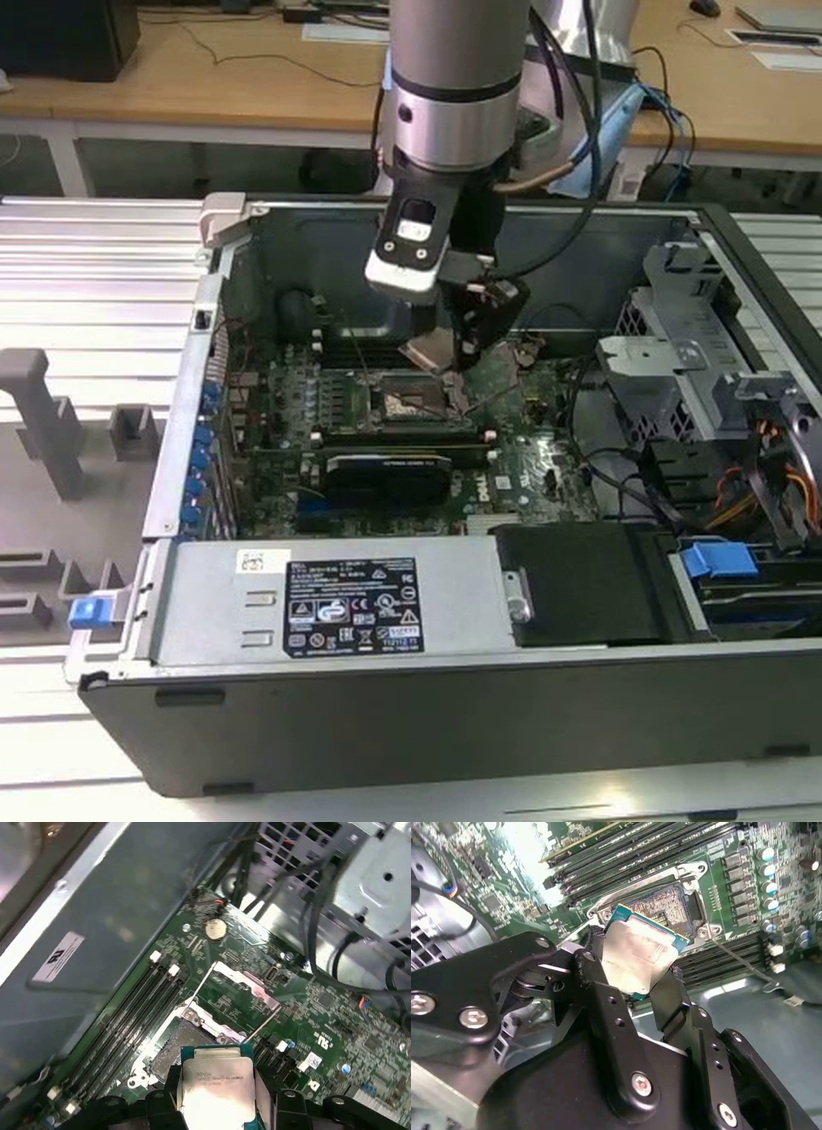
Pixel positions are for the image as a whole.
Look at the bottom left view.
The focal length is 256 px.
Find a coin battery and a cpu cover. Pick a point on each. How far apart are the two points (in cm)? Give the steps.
Coin battery: at (214, 928), depth ~ 23.7 cm
Cpu cover: at (257, 991), depth ~ 23.7 cm
Difference in the image plane ~ 7.1 cm
Depth difference = 23.7 - 23.7 = 0.0 cm
Straight-line distance = sqrt(difference in the image plane**2 + depth difference**2) = sqrt(7.1**2 + 0.0**2) = 7.1 cm
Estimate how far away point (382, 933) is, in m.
0.160
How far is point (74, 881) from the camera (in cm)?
9.4
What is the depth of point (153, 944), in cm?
24.3
